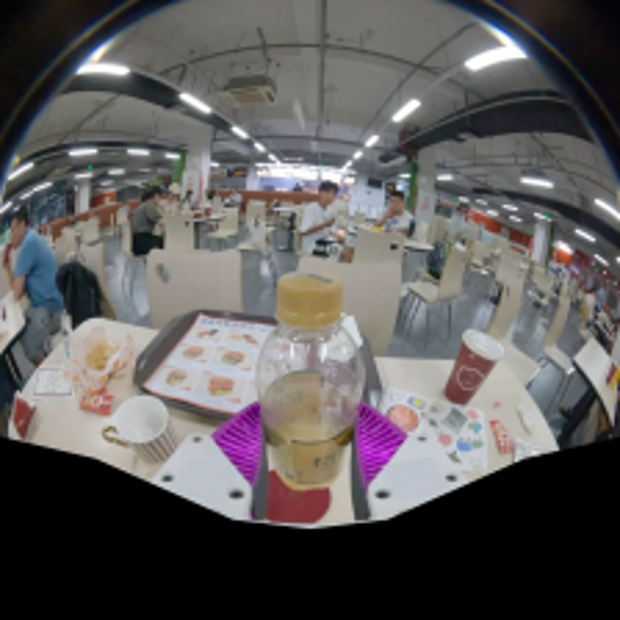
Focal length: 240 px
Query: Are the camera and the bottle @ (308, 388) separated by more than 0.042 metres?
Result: Yes
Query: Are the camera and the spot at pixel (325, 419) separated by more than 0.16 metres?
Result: No
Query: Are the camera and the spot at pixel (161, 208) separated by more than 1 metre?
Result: Yes
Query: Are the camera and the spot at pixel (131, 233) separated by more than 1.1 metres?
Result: Yes
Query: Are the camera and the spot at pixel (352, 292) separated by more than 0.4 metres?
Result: Yes
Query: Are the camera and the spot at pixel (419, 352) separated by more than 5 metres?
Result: No
